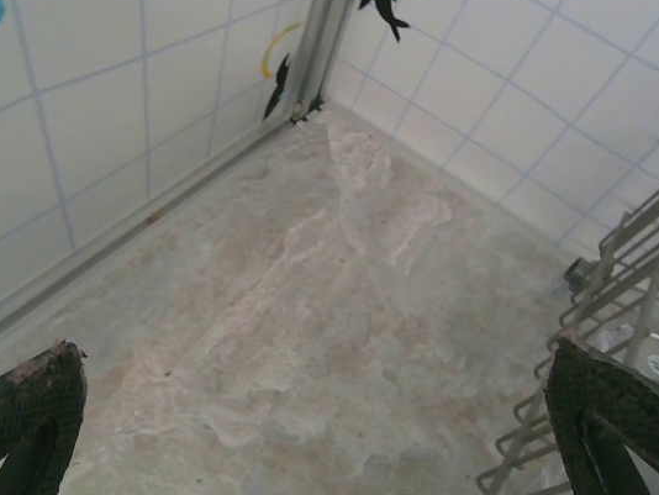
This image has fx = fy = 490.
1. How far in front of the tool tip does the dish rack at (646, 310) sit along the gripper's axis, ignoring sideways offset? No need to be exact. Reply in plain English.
Approximately 5 inches.
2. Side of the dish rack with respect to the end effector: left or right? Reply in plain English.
I'm going with right.
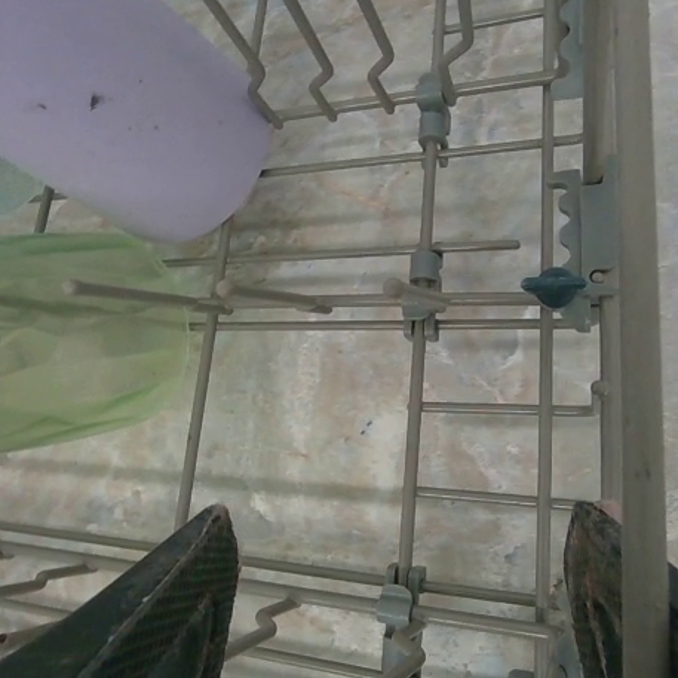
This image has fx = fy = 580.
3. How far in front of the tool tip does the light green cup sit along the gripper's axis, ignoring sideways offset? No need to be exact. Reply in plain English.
Approximately 3 inches.
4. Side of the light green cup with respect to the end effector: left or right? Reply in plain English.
I'm going with left.
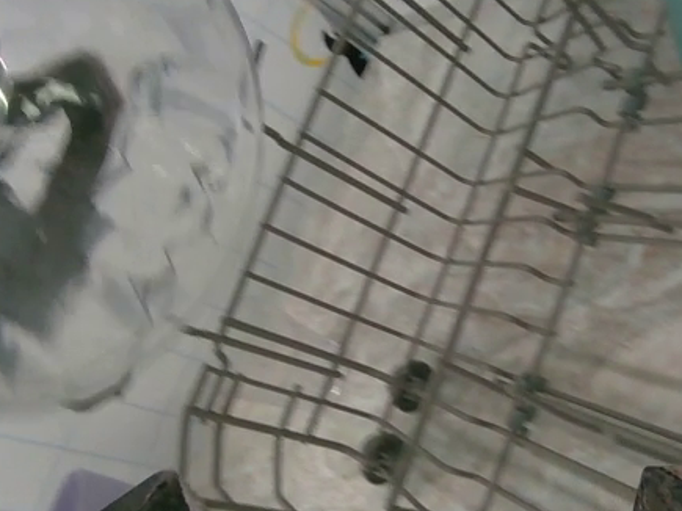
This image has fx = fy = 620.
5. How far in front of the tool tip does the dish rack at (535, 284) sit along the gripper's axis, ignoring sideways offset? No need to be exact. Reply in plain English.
Approximately 11 inches.
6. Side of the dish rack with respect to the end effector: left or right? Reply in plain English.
I'm going with right.
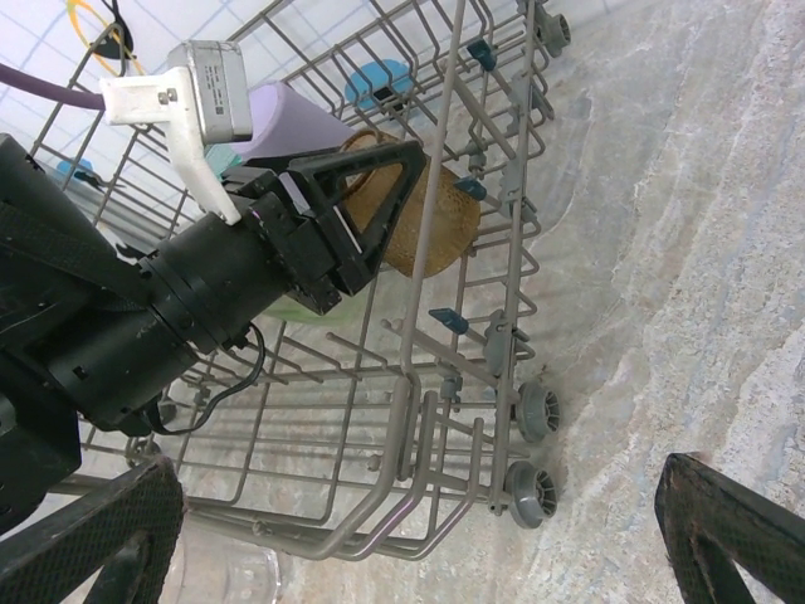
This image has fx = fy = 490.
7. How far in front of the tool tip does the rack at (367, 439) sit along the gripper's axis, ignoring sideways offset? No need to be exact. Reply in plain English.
Approximately 9 inches.
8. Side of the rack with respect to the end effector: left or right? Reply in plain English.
I'm going with left.
